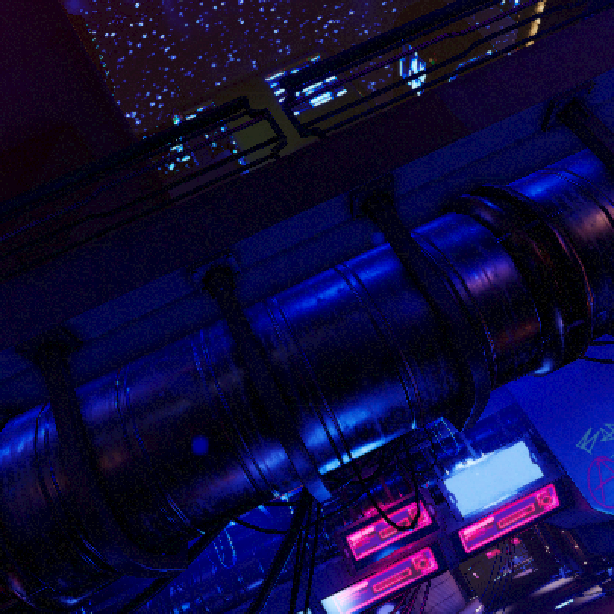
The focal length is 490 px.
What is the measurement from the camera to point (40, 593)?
12.1ft

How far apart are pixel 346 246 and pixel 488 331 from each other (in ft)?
5.48

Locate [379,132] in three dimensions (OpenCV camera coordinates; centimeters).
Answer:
(65, -154, 441)

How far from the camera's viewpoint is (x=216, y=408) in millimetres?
3759

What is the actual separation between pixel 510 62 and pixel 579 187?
1357mm

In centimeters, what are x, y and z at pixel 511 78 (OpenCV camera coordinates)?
(185, -205, 450)

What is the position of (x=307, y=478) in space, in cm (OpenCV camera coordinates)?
(0, 132, 367)

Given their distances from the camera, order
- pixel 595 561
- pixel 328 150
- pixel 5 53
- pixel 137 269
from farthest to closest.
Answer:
pixel 5 53
pixel 595 561
pixel 328 150
pixel 137 269

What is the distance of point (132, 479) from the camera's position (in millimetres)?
3656

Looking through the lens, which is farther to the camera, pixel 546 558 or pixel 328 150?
pixel 546 558

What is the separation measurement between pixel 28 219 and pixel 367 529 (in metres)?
54.5

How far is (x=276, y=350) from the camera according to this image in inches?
153

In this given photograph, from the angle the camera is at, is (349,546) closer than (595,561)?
Yes

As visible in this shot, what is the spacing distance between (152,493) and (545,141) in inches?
193

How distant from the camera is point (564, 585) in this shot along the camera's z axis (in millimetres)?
49425

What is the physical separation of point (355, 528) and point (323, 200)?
15.4m

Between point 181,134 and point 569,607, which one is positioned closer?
point 181,134

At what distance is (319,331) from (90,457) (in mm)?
2014

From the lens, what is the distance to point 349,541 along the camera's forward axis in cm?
1662

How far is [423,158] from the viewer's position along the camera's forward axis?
4240 mm

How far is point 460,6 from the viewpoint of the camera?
5.46 metres

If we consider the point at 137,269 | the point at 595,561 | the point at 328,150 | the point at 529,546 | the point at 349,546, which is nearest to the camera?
the point at 137,269

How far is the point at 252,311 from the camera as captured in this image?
4317mm
